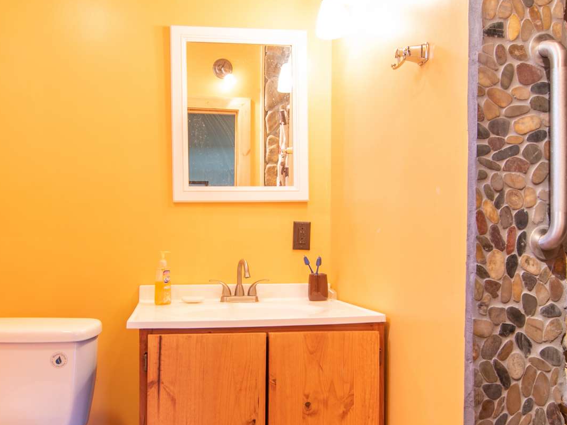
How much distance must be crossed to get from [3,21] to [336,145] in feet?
4.72

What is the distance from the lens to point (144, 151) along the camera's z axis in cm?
169

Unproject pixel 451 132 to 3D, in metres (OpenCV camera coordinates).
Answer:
(0.40, -0.19, 1.07)

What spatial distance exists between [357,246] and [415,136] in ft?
1.63

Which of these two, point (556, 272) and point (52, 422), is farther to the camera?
point (52, 422)

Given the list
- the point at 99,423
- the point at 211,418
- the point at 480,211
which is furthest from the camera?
the point at 99,423

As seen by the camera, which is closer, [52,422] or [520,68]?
[520,68]

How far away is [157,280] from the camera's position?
1.57 m

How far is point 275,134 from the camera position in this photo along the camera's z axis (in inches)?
70.0

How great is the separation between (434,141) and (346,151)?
0.60 metres

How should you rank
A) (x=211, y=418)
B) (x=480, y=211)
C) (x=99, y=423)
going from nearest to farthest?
1. (x=480, y=211)
2. (x=211, y=418)
3. (x=99, y=423)

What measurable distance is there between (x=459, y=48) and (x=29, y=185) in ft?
5.10

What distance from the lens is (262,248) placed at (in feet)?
5.77

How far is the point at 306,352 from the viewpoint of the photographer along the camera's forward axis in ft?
4.08

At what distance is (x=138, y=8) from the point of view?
5.67 ft

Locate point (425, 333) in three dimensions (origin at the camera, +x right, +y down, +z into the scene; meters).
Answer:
(0.38, 0.33, 1.14)

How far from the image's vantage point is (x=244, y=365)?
1.21 metres

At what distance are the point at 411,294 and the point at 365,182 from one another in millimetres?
471

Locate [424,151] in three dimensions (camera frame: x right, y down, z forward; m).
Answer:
(0.37, -0.16, 1.17)

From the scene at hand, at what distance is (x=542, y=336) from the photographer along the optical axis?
39.1 inches

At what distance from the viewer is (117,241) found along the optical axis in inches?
64.6

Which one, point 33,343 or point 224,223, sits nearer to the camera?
point 33,343

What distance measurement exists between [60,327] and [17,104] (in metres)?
0.94
